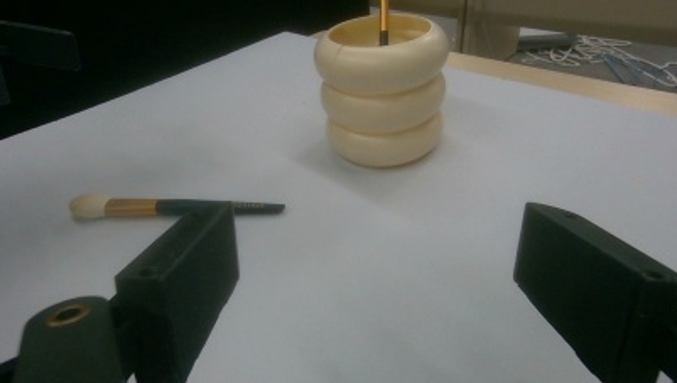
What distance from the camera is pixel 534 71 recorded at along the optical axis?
464 mm

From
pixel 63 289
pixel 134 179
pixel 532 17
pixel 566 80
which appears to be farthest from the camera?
pixel 532 17

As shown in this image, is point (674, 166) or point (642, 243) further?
point (674, 166)

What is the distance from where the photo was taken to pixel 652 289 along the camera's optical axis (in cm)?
6.2

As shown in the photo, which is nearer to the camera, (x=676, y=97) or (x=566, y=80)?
(x=676, y=97)

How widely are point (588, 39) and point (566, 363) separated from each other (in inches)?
99.00

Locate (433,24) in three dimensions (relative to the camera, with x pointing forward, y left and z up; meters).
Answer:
(0.273, -0.070, 0.124)

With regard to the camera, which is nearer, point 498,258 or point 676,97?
point 498,258

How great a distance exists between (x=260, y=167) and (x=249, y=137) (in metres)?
0.059

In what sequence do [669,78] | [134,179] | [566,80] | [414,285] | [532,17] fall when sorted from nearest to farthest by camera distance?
[414,285]
[134,179]
[566,80]
[532,17]
[669,78]

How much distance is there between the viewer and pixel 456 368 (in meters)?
0.177

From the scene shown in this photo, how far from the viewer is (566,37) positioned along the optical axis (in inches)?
79.02

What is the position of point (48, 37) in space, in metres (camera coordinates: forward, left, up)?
(0.247, 0.194, 0.103)

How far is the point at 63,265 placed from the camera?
0.859ft

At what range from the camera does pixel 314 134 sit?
363 millimetres

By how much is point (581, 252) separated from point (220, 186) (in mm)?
283

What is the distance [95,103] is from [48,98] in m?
0.056

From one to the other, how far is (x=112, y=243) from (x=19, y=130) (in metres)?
0.337

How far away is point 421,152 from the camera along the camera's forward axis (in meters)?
0.300

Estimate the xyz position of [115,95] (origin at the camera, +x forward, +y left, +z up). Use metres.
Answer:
(0.563, 0.340, 0.147)

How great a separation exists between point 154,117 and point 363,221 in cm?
30.6

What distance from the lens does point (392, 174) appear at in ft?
0.987

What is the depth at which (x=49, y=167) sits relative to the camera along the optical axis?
1.198 ft
